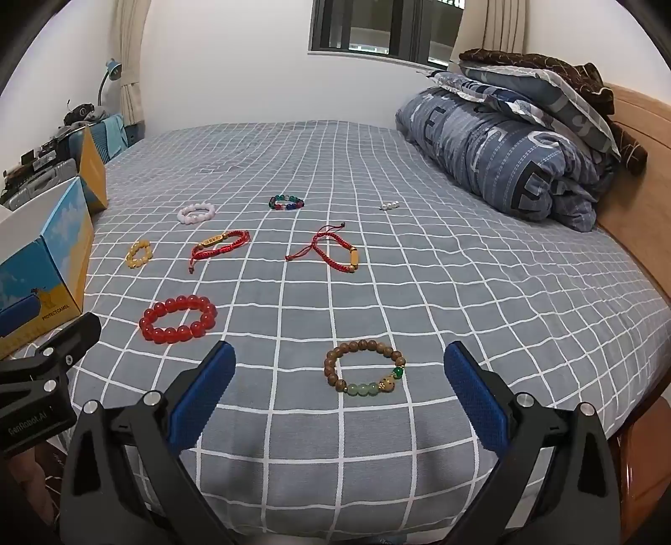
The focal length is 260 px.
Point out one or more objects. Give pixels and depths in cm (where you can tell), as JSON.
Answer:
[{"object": "rolled blue-grey duvet", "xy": [503, 151], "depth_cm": 46.6}, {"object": "wooden bead bracelet", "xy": [364, 368]}]

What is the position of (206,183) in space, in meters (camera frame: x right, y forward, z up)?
(-0.335, 0.545, 0.219)

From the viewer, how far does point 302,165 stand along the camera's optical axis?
0.713 m

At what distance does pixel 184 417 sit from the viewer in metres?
0.060

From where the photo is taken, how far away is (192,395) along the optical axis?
0.224ft

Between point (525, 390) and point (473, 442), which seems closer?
point (473, 442)

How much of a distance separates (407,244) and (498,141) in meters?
0.418

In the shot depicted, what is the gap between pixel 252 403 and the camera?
160 mm

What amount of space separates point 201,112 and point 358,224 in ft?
4.074

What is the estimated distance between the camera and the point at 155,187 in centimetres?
52.8

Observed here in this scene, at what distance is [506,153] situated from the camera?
459 millimetres

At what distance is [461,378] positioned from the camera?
92 mm

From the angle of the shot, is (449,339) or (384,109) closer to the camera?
(449,339)

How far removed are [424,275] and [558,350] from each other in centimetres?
19.1

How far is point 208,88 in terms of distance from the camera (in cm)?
93.4

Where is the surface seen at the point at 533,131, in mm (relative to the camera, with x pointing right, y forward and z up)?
(447, 412, 331)

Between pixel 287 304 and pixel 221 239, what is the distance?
15.2cm

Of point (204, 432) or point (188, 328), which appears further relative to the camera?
point (188, 328)
